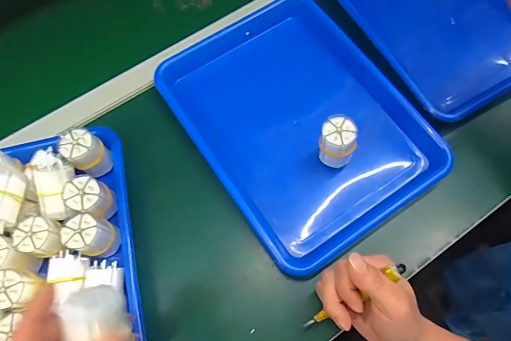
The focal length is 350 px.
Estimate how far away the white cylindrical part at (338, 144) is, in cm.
41.2
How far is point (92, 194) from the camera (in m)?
0.366
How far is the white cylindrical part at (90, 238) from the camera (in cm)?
37.9
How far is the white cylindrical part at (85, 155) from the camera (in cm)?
40.9
